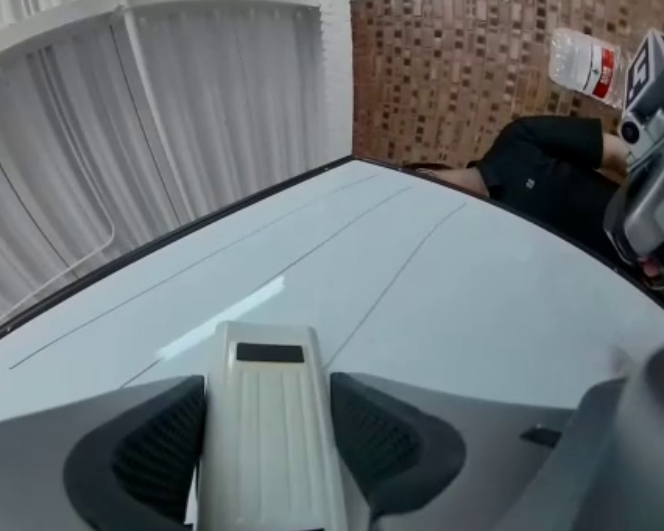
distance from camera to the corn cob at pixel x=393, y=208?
I don't see any corn cob in this image.
